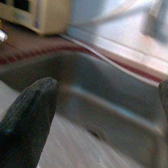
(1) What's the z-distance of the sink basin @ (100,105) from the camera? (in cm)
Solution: 51.1
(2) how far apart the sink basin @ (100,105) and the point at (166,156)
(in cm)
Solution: 22.8
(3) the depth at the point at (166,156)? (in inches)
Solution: 14.7
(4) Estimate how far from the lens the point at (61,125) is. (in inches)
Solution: 5.7
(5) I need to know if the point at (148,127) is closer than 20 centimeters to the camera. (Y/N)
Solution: N
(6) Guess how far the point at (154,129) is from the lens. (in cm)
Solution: 44.3
